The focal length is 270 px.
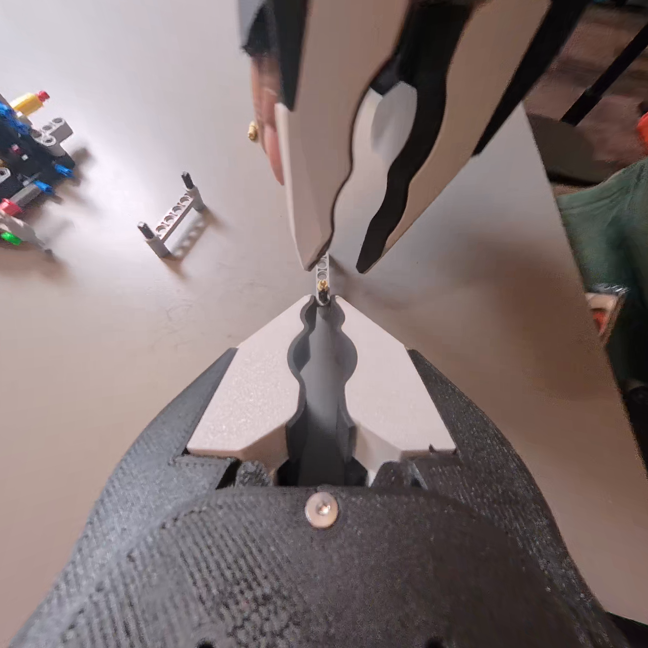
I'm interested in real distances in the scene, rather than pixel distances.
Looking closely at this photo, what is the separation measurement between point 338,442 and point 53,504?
126 millimetres

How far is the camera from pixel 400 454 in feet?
0.209

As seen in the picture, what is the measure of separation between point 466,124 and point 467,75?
14 millimetres

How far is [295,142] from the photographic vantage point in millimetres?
83

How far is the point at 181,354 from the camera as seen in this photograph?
0.145 meters

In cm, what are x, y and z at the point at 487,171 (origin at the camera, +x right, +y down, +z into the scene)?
(13.3, -12.4, 22.1)

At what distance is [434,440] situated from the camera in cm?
6.6

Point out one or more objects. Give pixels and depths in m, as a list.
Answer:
- pale table (105, 104): 0.199 m
- part-built model (24, 168): 0.164 m
- thin grey beam (321, 276): 0.159 m

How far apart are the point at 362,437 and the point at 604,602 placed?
0.173m

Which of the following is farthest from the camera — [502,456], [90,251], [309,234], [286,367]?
[90,251]

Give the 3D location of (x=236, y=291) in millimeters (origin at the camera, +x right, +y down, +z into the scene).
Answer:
(-52, -19, 161)

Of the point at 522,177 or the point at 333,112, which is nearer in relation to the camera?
the point at 333,112

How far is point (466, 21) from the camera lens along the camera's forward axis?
0.246 feet

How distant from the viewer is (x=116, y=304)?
0.493 feet

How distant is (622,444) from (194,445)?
0.226 m

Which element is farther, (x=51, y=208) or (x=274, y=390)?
(x=51, y=208)

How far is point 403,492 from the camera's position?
53mm

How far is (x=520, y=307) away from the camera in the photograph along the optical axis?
0.594 feet
